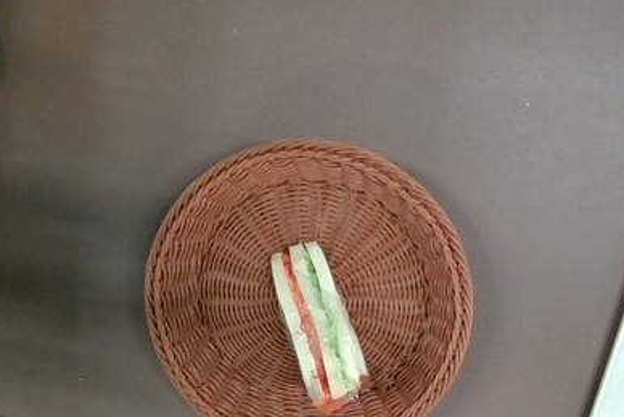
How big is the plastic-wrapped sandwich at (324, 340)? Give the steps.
Actual span ~ 14.9 cm
Edges: (294, 245), (345, 404)
Apparent span = sqrt((345 - 294)**2 + (404 - 245)**2) = 167 px
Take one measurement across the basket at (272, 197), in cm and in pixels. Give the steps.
Actual span ~ 28.9 cm
Edges: (147, 298), (472, 298)
Apparent span = 472 - 147 = 325 px
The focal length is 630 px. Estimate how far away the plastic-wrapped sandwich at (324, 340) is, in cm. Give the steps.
Depth = focal length * actual span / apparent span = 630 * 14.9 / 167 = 56.2 cm
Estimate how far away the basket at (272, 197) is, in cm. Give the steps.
Depth = focal length * actual span / apparent span = 630 * 28.9 / 325 = 56.0 cm
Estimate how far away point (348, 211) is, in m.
0.57
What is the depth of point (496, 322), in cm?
60.5
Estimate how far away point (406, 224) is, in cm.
56.2
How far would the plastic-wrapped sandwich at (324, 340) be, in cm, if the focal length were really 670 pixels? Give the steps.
Depth = focal length * actual span / apparent span = 670 * 14.9 / 167 = 59.8 cm
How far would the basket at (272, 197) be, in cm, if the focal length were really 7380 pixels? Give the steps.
Depth = focal length * actual span / apparent span = 7380 * 28.9 / 325 = 656.3 cm
